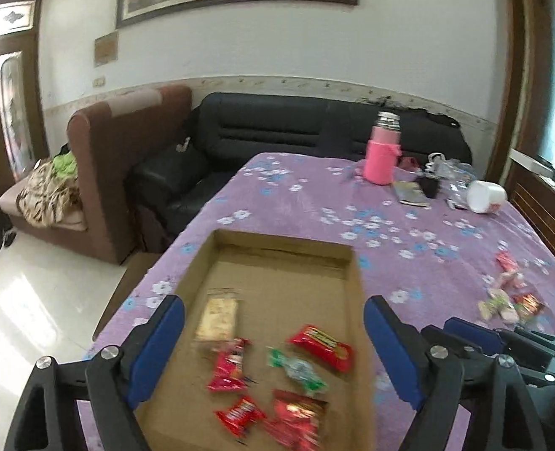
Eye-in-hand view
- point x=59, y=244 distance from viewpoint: 135.0 cm
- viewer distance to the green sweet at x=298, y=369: 21.5 cm
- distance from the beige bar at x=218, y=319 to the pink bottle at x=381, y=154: 54.2 cm
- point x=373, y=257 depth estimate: 38.8 cm
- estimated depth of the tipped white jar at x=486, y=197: 50.4 cm
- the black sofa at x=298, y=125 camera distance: 148.3 cm
